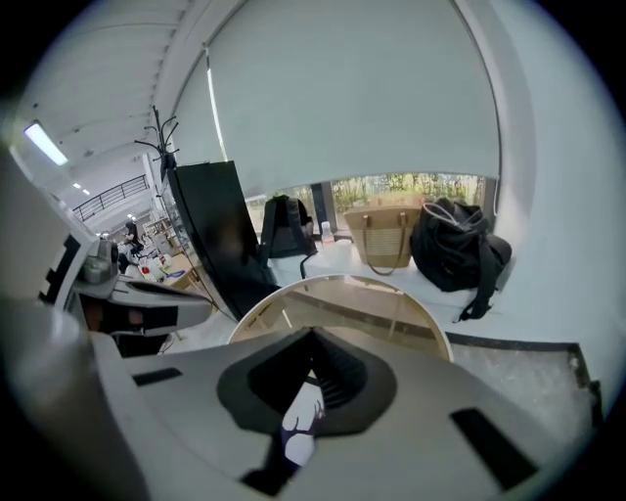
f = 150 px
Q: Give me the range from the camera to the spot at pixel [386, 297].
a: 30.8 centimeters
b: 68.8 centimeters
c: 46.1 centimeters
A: c
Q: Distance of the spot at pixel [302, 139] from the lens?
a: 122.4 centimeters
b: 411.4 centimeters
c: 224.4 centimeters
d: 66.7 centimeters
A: d
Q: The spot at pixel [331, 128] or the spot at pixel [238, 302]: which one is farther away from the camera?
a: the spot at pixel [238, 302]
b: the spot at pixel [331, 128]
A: a
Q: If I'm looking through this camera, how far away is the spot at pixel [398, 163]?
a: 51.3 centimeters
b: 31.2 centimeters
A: a
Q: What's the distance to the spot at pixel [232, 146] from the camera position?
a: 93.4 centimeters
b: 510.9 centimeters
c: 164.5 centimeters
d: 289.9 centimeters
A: a
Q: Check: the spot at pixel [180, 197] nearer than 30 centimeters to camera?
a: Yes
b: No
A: b
